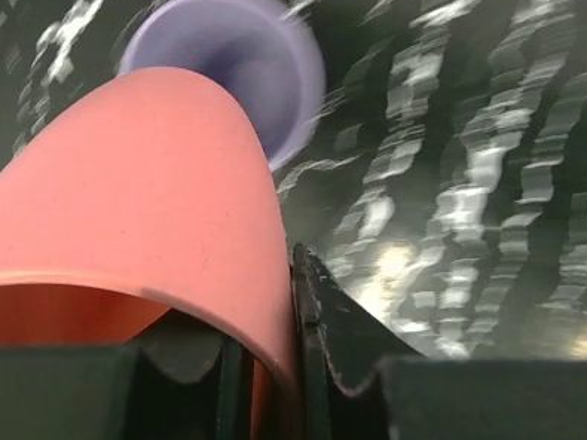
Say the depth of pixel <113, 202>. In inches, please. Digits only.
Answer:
3.6
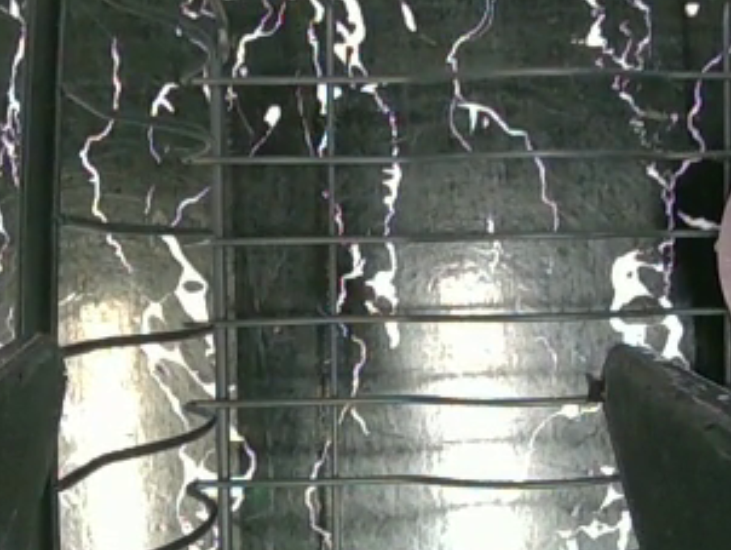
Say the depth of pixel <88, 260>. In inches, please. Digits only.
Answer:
12.8
